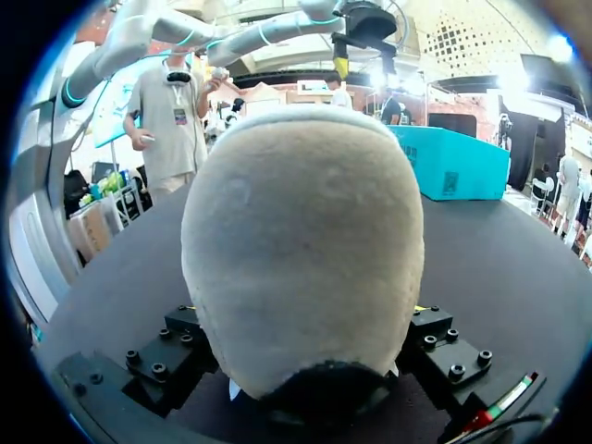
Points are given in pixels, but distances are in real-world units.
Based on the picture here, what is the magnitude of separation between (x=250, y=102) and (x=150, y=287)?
626.4 cm

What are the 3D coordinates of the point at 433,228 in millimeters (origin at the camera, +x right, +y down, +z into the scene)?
(172, 0, 231)

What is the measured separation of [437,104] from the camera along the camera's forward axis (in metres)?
3.717

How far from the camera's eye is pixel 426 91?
3.685 m

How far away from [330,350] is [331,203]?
0.037 metres

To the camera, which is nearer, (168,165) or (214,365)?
(214,365)

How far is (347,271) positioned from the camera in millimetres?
43

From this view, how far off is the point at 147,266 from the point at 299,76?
20.595 feet

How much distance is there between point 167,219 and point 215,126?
4.242 meters

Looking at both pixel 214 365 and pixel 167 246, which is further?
pixel 167 246

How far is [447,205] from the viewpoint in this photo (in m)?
0.299

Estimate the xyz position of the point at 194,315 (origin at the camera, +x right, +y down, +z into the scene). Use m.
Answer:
(-0.051, 0.039, 0.069)

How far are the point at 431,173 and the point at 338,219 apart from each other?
0.374 meters

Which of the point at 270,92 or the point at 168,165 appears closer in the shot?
the point at 168,165

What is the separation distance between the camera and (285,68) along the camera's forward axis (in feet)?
14.044

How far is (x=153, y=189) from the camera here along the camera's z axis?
69.5 centimetres

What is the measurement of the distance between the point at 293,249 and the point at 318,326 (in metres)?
0.020

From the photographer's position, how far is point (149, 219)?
30.6 cm

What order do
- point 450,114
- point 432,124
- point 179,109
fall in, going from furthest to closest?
point 432,124 > point 450,114 > point 179,109

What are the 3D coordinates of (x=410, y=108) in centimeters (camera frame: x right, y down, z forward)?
(276.1, -326.4, 408.5)

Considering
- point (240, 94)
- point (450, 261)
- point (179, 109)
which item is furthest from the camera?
point (240, 94)

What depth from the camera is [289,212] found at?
0.139 ft

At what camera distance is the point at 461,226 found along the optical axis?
0.758ft
